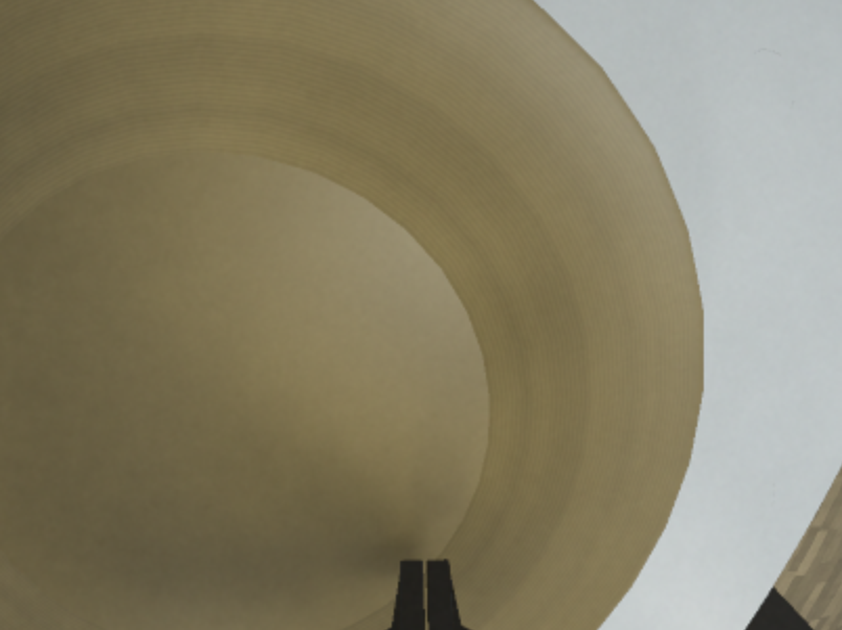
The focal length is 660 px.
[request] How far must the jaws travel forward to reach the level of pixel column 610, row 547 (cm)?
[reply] 0.7
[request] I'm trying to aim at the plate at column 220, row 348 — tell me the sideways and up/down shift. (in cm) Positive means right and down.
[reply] [-4.3, -6.2]
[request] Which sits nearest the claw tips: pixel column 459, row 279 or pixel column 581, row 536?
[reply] pixel column 581, row 536
